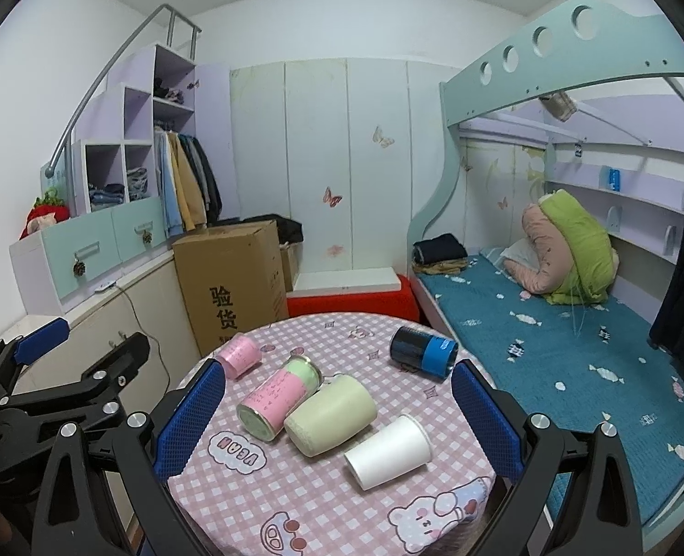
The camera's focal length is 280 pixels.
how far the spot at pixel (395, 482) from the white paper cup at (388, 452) Close to 59 mm.
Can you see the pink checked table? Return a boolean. true
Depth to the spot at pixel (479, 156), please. The depth is 1665 mm.
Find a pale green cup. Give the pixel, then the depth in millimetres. (331, 415), 320 mm
